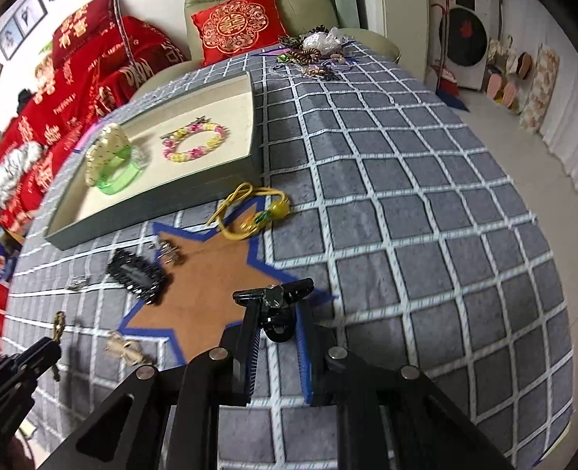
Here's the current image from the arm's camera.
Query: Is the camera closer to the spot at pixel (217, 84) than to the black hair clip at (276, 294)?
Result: No
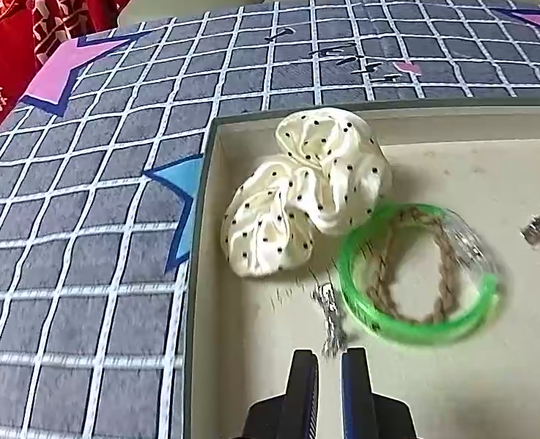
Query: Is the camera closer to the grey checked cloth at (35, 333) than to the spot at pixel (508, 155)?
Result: Yes
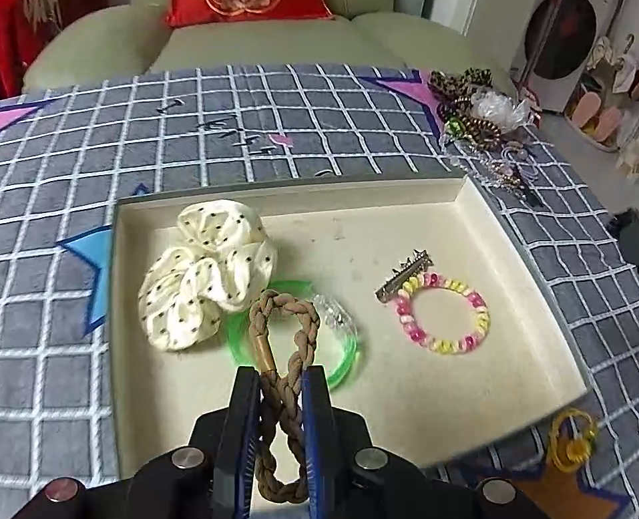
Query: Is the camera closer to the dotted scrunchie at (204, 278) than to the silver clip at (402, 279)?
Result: Yes
